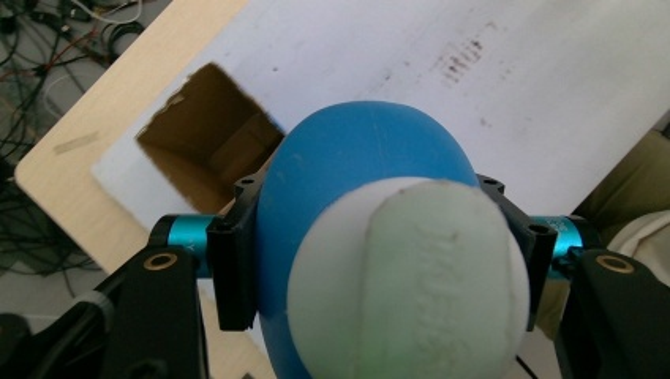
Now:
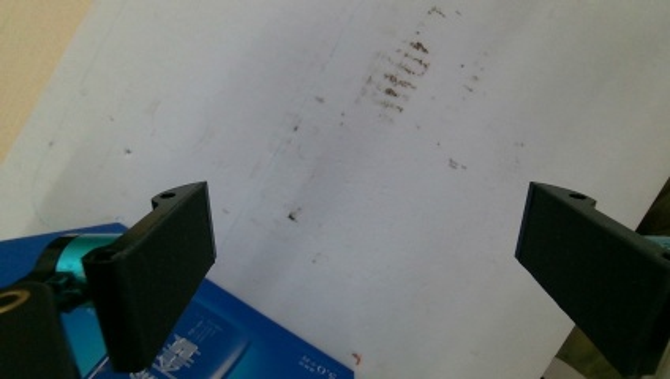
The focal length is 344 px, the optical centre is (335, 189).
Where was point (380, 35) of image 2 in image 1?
[453, 32]
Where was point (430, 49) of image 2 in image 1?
[483, 47]
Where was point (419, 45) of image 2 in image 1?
[477, 43]
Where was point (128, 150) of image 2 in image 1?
[276, 69]
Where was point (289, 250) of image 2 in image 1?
hidden
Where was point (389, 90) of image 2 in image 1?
[452, 67]
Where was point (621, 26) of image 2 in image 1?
[607, 59]
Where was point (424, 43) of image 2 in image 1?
[480, 43]
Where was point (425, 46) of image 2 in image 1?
[480, 45]
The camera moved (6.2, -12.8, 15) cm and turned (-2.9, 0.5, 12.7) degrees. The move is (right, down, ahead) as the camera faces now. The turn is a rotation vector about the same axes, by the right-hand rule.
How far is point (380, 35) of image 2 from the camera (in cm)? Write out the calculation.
Same point in image 1: (453, 32)
Lens distortion: small
Corrected for the turn = (453, 32) rotated by (2.9, -0.5, -12.7) degrees = (413, -12)
Disparity in y = -12 − 35 = -47 px
Pixels from centre = -12 − 189 = -201 px
Depth = (focal length × move down − pixels from centre × move ahead) / disparity = (344 × (-12.8) − (-201) × 15) / (-47) = (-4403.2 − (-3015)) / (-47) = -1388.2 / (-47) = 29.5 cm
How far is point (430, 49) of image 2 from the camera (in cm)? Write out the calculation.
Same point in image 1: (483, 47)
Lens distortion: small
Corrected for the turn = (483, 47) rotated by (2.9, -0.5, -12.7) degrees = (446, -3)
Disparity in y = -3 − 49 = -52 px
Pixels from centre = -3 − 189 = -192 px
Depth = (focal length × move down − pixels from centre × move ahead) / disparity = (344 × (-12.8) − (-192) × 15) / (-52) = (-4403.2 − (-2880)) / (-52) = -1523.2 / (-52) = 29.3 cm
